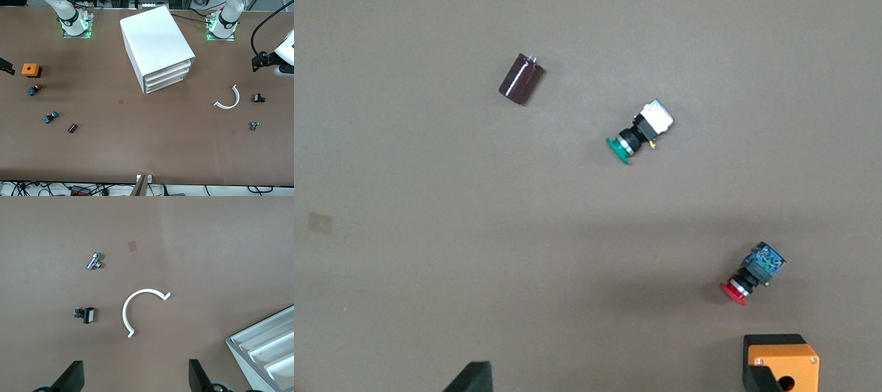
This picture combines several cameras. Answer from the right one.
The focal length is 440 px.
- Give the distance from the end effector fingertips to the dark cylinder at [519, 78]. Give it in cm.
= 41.9
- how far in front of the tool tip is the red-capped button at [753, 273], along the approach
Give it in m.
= 0.359
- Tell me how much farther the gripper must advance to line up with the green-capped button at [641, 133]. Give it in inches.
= 14.0
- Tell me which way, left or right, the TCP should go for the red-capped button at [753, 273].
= right
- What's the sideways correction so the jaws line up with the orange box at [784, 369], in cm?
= right by 17.1
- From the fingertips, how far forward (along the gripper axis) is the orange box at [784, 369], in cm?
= 33.0
